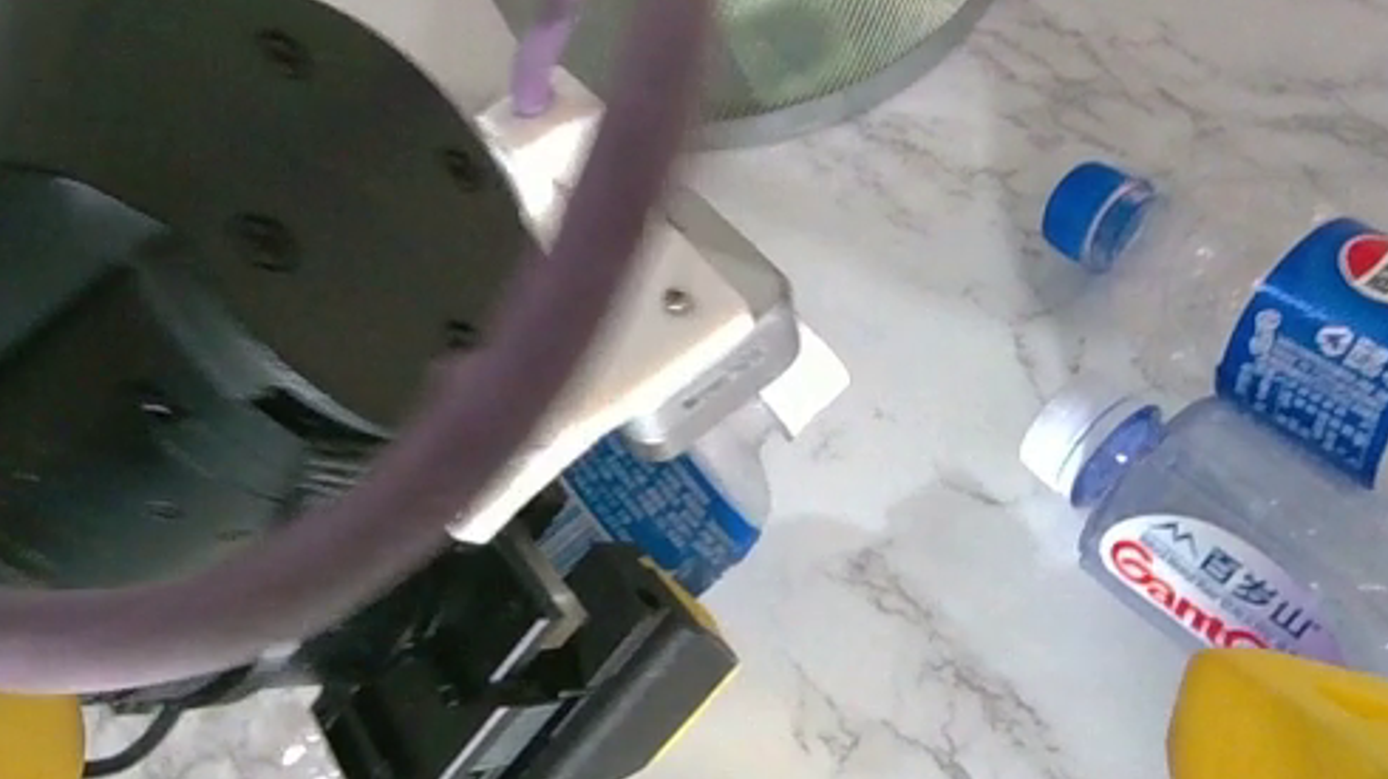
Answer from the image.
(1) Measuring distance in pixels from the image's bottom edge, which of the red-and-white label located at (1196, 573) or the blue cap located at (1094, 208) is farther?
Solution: The blue cap.
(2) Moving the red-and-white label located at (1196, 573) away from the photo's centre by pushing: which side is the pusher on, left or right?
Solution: Left.
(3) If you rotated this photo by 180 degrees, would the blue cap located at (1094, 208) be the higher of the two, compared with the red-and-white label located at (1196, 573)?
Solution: No.
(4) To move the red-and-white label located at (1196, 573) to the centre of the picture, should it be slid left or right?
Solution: Left.
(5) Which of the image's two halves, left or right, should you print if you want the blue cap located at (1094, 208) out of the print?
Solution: Left.
